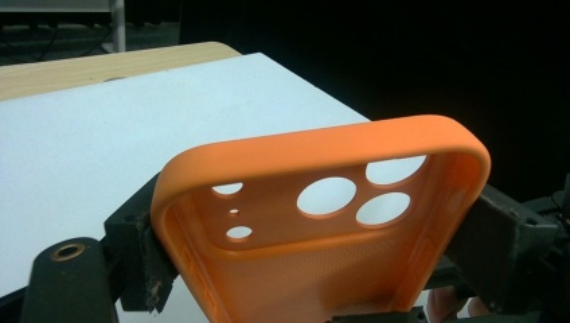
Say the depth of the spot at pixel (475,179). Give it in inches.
About 2.5 inches
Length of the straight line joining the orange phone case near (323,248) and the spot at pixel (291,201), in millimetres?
About 22 millimetres
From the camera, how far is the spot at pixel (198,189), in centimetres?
About 5.6 centimetres
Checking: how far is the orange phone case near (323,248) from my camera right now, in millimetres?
About 85 millimetres
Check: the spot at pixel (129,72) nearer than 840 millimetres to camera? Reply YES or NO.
YES
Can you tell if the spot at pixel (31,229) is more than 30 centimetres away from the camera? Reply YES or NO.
NO
